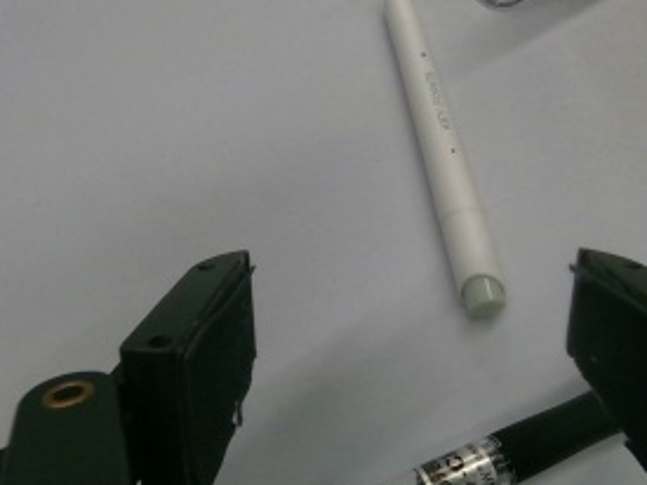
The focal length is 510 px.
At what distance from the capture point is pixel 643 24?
212 mm

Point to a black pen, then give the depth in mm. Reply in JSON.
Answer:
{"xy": [495, 455], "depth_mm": 108}

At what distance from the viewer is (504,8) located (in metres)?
0.219

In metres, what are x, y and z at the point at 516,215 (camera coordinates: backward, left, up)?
(-0.157, -0.061, 0.009)

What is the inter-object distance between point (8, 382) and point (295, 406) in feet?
0.238

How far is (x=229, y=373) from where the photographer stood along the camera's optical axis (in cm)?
8.2

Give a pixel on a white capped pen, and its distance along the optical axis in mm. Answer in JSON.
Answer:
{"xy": [445, 149], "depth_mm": 157}

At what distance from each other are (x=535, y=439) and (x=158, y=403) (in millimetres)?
85

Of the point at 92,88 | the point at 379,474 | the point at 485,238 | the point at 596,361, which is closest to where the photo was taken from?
the point at 596,361

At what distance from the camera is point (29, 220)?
160mm

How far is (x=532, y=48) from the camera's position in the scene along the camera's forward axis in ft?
0.667

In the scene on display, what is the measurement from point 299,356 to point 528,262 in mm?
72

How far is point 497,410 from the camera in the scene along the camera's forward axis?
12.4 centimetres

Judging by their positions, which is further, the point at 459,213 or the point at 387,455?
the point at 459,213

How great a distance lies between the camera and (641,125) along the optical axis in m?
0.178

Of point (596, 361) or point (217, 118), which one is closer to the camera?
point (596, 361)

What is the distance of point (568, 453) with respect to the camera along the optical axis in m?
0.111

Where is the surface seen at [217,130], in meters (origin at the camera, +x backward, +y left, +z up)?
(-0.180, 0.036, 0.038)

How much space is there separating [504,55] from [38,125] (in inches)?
6.87
